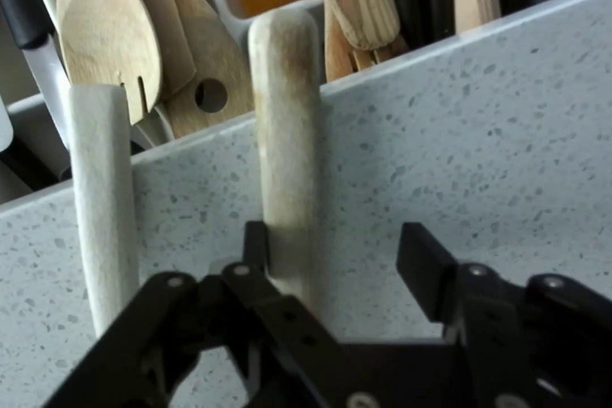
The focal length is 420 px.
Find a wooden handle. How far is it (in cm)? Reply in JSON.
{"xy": [98, 106], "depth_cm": 14.1}
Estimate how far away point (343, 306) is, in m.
0.18
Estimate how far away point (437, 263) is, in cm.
13.7
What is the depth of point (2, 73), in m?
0.25
